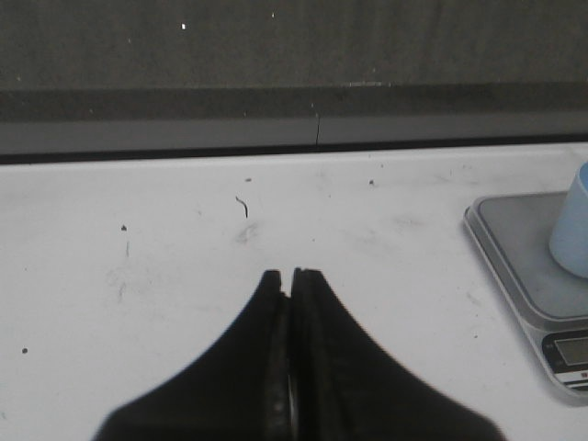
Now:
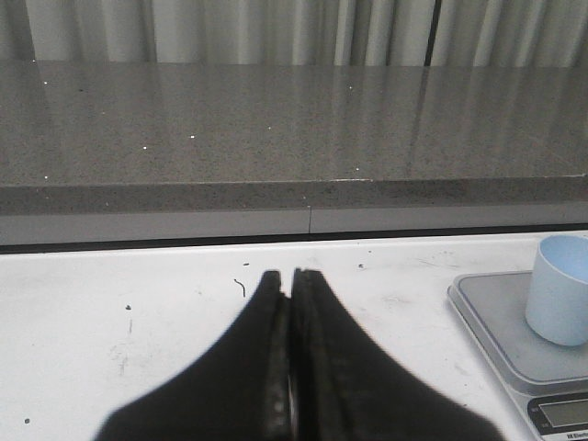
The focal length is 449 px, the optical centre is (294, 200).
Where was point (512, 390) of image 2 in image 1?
[526, 324]
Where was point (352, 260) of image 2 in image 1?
[362, 176]
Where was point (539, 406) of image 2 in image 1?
[555, 342]
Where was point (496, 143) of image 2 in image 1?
[535, 37]
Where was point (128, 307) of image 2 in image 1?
[123, 227]
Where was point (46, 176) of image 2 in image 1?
[19, 78]
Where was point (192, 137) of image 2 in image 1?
[183, 27]
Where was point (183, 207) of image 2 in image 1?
[176, 115]
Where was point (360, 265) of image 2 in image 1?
[371, 182]
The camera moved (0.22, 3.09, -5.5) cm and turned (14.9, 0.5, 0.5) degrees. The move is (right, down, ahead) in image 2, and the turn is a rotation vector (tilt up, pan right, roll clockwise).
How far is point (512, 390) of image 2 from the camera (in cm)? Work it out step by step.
Match in image 1: (526, 324)
Lens distortion: small
With the camera's turn undone = (526, 324) rotated by (-14.9, -0.5, -0.5) degrees = (549, 459)
Parallax in y = 459 - 390 = 69 px
Pixels from centre = 459 - 200 = 259 px
Depth = (focal length · move down - pixels from centre · move ahead) / parallax = (449 · 3.09 - 259 · (-5.5)) / 69 = (1387.41 - (-1424.5)) / 69 = 2811.91 / 69 = 40.8 cm
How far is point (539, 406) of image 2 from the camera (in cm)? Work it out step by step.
Match in image 1: (555, 342)
Lens distortion: small
With the camera's turn undone = (555, 342) rotated by (-14.9, -0.5, -0.5) degrees = (585, 481)
Parallax in y = 481 - 406 = 75 px
Pixels from centre = 481 - 200 = 281 px
Depth = (focal length · move down - pixels from centre · move ahead) / parallax = (449 · 3.09 - 281 · (-5.5)) / 75 = (1387.41 - (-1545.5)) / 75 = 2932.91 / 75 = 39.1 cm
